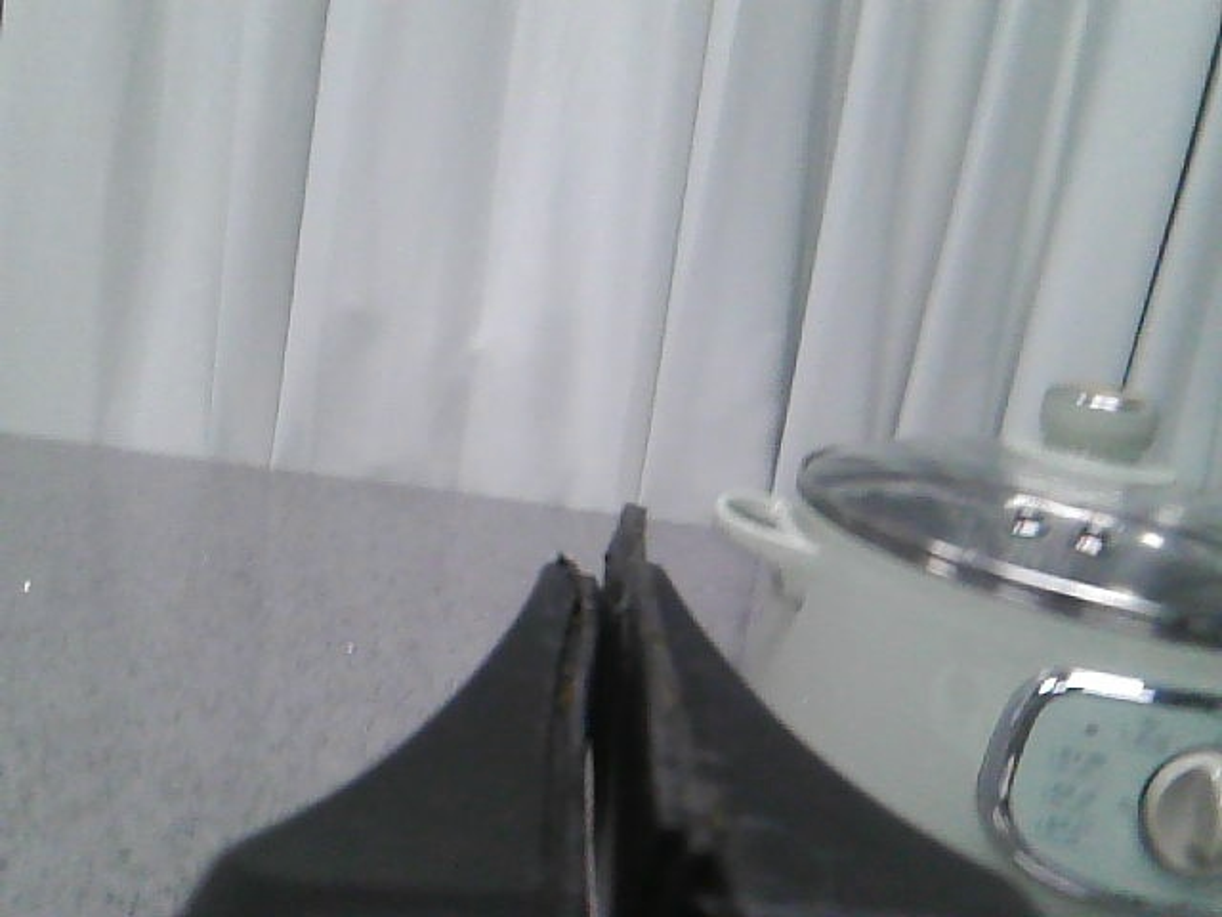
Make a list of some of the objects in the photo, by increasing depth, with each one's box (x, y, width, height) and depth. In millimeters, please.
white rice cooker: [716, 386, 506, 531], 317 mm
white curtain: [0, 0, 1222, 518], 776 mm

